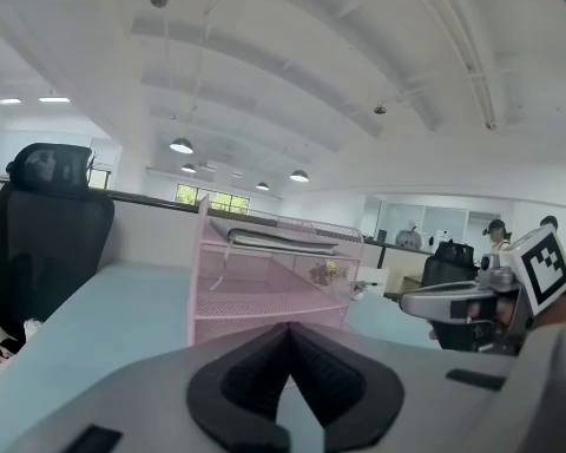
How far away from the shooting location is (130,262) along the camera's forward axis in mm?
550

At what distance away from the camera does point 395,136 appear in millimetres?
3486

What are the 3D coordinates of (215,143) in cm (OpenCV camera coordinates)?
(-198.3, -244.3, 481.4)

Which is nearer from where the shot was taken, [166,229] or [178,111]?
[166,229]

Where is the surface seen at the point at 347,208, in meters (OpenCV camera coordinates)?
(1.929, -0.556, 5.182)

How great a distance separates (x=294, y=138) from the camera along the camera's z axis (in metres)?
4.40

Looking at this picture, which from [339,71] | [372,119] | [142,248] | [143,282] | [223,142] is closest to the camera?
[143,282]

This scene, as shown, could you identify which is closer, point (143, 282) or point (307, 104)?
point (143, 282)

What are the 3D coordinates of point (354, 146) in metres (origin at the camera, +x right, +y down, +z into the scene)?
(1.875, -2.119, 4.329)

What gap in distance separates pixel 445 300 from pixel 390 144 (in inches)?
182.46

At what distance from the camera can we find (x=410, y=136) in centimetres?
322.3

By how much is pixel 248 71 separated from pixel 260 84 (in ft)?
1.18

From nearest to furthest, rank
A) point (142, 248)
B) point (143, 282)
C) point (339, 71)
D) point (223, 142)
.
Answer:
1. point (143, 282)
2. point (142, 248)
3. point (339, 71)
4. point (223, 142)

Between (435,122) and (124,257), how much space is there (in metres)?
4.66

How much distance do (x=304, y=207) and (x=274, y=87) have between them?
3.45 meters

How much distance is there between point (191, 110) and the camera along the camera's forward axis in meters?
3.56

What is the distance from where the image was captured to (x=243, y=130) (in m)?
4.29

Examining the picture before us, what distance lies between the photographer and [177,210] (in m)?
0.64

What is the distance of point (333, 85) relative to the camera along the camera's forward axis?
266.6 centimetres

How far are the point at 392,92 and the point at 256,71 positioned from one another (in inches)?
94.72

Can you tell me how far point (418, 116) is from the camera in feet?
8.82

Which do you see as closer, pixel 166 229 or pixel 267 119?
pixel 166 229

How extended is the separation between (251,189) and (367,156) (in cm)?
377.6
